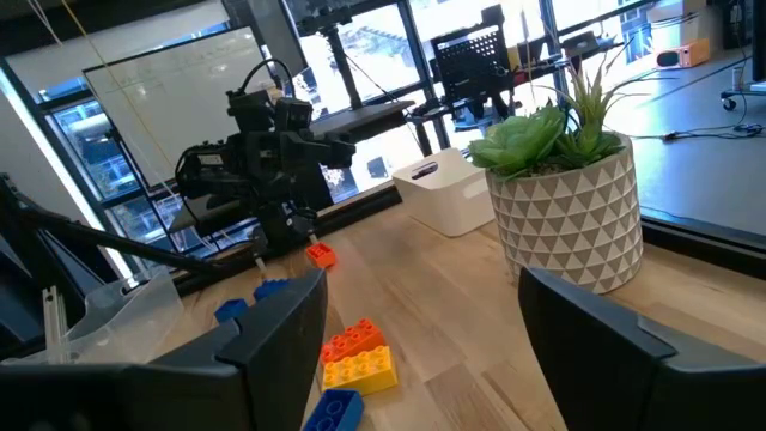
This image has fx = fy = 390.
**What lateral offset do the fingertips have to make up to be aligned with the blue plastic brick at pixel column 341, row 399? Use a full sentence.**
Measured left/right from the fingertips, the blue plastic brick at pixel column 341, row 399 sits 5.0 centimetres to the left.

**Range to the blue plastic brick at pixel column 341, row 399? Use a full sentence.**
Seen from the camera, the blue plastic brick at pixel column 341, row 399 lies at a depth of 31.5 centimetres.

**Forward gap along the gripper's axis between gripper tips and the red-orange block at pixel column 360, row 339? Use a full sentence.**
Along where the gripper points, the separation between its tips and the red-orange block at pixel column 360, row 339 is 22.1 centimetres.

**How far left or right should I steer the arm to line up with the red-orange block at pixel column 360, row 339? Use a full sentence.**
Measured sideways from the fingers, the position of the red-orange block at pixel column 360, row 339 is 4.0 centimetres to the left.

**From the wrist cam's point of view, where is the yellow-orange brick at pixel column 363, row 372 relative to the gripper's aim, horizontally and vertically? Use a full sentence.**
For a straight-on approach to the yellow-orange brick at pixel column 363, row 372, shift the end effector 3.4 centimetres to the left and 19.0 centimetres down.

**The yellow-orange brick at pixel column 363, row 372 — depth? Use a full sentence.**
From the viewpoint of this photo, the yellow-orange brick at pixel column 363, row 372 is 33.7 centimetres away.

**Teleop check: in the wrist view, should I jog up or down to line up with the red-orange block at pixel column 360, row 339, and how far? Use a full sentence.**
In the eye-in-hand camera, the up/down gap between the gripper's aim and the red-orange block at pixel column 360, row 339 is 19.3 centimetres down.

